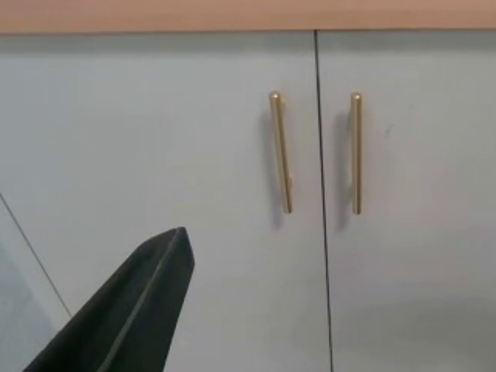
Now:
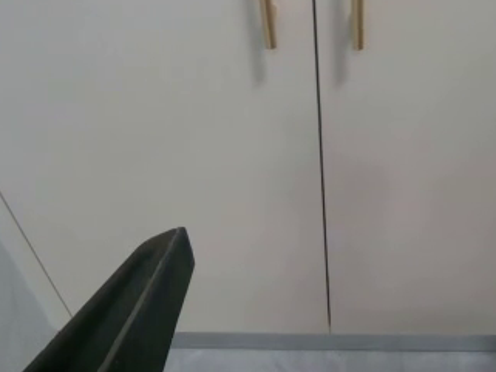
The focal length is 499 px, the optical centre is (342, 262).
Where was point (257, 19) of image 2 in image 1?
[277, 187]
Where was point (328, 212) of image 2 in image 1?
[332, 313]
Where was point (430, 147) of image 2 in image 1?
[416, 270]
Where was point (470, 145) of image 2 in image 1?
[449, 269]
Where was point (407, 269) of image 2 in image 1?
[399, 353]
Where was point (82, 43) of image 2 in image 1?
[136, 201]
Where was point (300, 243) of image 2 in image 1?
[309, 334]
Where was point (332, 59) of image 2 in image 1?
[337, 213]
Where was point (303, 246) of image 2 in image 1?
[311, 336]
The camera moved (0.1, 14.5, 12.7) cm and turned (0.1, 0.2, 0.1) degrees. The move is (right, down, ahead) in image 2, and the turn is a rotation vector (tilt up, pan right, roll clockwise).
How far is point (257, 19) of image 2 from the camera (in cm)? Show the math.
In image 1: (277, 187)
Lens distortion: small
With the camera's turn undone = (277, 187) rotated by (-0.1, -0.2, -0.1) degrees = (275, 188)
Parallax in y = 188 - 19 = 169 px
Pixels from centre = 188 - 262 = -74 px
Depth = (focal length * move down - pixels from centre * move ahead) / parallax = (499 * 14.5 - (-74) * 12.7) / 169 = (7235.5 - (-939.8)) / 169 = 8175.3 / 169 = 48.4 cm
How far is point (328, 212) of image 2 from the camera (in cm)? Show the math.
In image 1: (332, 313)
Lens distortion: small
With the camera's turn undone = (332, 313) rotated by (-0.1, -0.2, -0.1) degrees = (330, 314)
Parallax in y = 314 - 212 = 102 px
Pixels from centre = 314 - 262 = 52 px
Depth = (focal length * move down - pixels from centre * move ahead) / parallax = (499 * 14.5 - 52 * 12.7) / 102 = (7235.5 - 660.4) / 102 = 6575.1 / 102 = 64.5 cm
